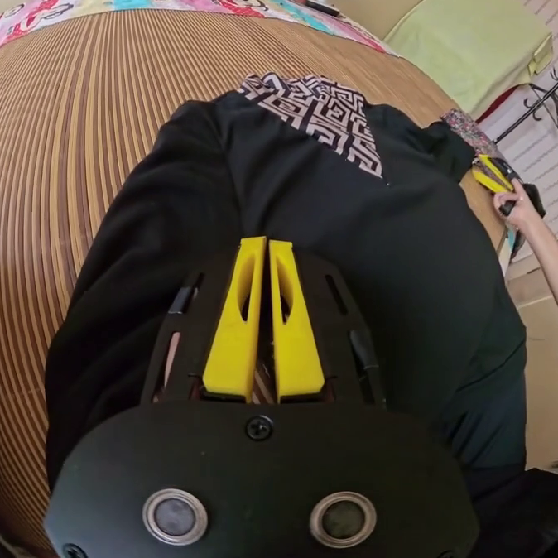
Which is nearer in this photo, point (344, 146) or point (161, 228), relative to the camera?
point (161, 228)

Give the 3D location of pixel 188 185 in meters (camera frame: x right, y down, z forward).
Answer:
(-0.077, -0.077, 0.177)

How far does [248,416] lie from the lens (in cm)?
5.3

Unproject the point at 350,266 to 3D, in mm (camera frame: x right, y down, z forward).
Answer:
(66, -10, 211)

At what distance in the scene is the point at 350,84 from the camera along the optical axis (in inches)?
15.00

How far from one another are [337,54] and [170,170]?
0.651m

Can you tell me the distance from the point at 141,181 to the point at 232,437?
0.620ft

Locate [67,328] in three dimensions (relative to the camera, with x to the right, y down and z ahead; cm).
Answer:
(-13.7, 3.8, 11.4)

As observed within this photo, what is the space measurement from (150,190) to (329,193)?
0.557 feet

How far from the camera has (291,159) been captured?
0.222 metres

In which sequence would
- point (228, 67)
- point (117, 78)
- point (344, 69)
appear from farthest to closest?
point (344, 69)
point (228, 67)
point (117, 78)

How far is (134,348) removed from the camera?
0.434ft

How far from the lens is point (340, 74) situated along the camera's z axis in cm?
38.9

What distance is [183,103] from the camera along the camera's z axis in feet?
0.691

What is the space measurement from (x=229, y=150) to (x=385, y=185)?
18.7 cm

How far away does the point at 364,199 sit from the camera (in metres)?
0.234

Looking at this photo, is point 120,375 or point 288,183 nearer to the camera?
point 120,375

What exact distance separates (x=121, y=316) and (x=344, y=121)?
0.348m

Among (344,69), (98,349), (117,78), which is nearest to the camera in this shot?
(98,349)

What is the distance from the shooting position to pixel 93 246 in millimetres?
137

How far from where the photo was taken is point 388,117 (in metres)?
0.324

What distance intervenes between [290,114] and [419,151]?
244mm

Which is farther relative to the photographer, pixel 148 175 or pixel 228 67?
pixel 228 67
